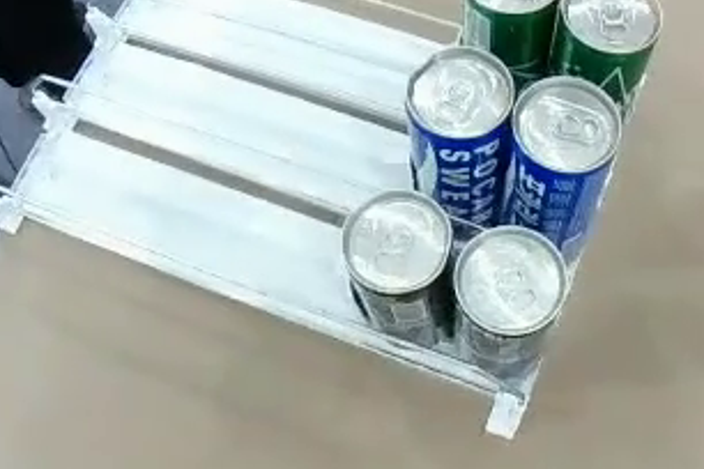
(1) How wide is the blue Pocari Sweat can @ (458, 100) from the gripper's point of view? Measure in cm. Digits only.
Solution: 4.8
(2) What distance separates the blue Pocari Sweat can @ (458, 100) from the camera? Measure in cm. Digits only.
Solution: 38.2
